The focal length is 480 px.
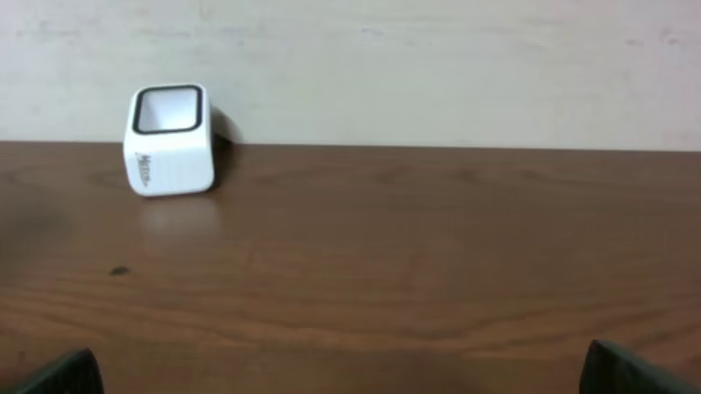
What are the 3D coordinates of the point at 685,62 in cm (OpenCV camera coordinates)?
(37.5, -15.0, 54.9)

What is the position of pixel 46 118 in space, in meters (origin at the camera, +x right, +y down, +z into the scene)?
(-0.410, -0.106, 0.628)

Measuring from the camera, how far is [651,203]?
489mm

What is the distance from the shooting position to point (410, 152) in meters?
0.601

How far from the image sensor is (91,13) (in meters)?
0.558

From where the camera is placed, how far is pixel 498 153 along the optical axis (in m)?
0.596

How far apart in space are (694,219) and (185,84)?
57.3 centimetres

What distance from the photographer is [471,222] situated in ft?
1.492

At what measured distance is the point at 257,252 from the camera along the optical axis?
41.3 centimetres

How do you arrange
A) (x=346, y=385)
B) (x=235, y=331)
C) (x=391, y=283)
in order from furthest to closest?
(x=391, y=283), (x=235, y=331), (x=346, y=385)

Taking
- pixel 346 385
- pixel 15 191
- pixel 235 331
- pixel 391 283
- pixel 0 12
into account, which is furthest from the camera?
pixel 0 12

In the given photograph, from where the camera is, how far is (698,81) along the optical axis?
0.558 meters

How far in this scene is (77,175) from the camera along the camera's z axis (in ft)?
1.790

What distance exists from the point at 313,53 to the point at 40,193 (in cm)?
34.4

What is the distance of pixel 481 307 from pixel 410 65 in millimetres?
320

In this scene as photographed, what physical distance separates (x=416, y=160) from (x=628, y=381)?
0.505 meters

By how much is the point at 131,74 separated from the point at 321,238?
35.1 cm

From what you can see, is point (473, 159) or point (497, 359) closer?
point (497, 359)

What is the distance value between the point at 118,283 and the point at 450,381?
10.49 inches

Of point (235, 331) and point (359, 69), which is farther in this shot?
point (359, 69)

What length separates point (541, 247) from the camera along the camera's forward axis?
1.380 feet

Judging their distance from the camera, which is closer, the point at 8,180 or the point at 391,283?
the point at 391,283

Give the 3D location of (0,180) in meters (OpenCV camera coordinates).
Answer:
(-0.408, -0.020, 0.539)
